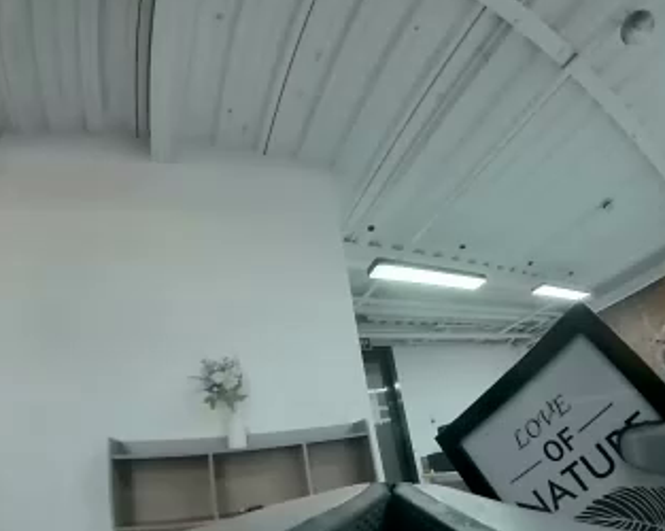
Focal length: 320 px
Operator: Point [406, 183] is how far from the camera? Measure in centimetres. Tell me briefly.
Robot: The distance from the camera to point [406, 183] is 244.1 cm.
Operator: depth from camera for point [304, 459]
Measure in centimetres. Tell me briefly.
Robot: The z-distance from the camera to point [304, 459] is 98.3 cm.
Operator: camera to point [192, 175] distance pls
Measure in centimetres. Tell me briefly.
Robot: The camera is separated from point [192, 175] by 172.2 cm.
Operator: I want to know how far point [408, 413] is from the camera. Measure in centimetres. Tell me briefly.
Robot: Relative to the camera, point [408, 413] sits at a depth of 443.6 cm.
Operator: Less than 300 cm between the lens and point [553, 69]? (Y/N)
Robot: Y
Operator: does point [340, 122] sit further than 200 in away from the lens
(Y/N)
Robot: N
